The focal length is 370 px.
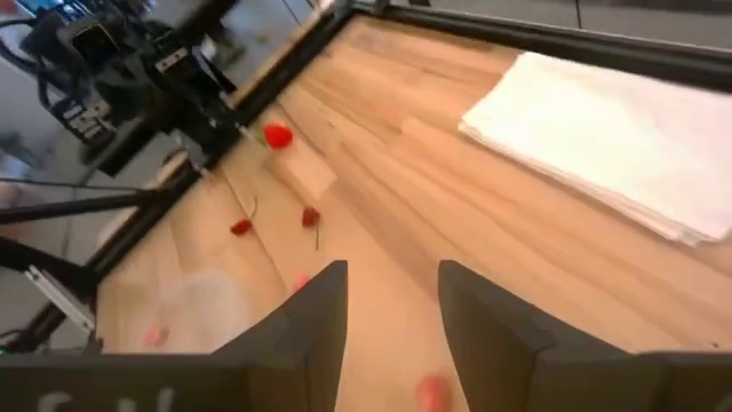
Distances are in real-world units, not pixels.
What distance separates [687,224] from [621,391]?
0.900 feet

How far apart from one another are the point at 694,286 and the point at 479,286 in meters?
0.239

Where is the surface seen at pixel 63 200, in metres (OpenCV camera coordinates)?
(-0.520, -0.013, 0.636)

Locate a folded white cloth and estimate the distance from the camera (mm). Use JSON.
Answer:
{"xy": [619, 120], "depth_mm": 306}

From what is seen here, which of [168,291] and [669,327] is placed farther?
[168,291]

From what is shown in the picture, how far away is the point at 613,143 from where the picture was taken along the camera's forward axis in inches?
11.75

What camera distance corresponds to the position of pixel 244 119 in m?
0.698

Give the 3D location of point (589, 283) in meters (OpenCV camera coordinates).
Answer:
(0.164, 0.054, 0.267)

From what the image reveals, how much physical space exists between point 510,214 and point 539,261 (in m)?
0.051

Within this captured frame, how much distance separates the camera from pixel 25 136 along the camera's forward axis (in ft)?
12.795

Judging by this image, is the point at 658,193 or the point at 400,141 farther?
the point at 400,141

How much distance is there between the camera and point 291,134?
59.4 cm

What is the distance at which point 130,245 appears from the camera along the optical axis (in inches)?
27.65

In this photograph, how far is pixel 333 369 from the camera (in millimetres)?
81

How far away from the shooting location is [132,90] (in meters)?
0.448

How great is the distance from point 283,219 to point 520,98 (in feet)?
1.050

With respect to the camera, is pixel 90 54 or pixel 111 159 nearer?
pixel 90 54

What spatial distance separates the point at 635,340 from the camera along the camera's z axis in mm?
236
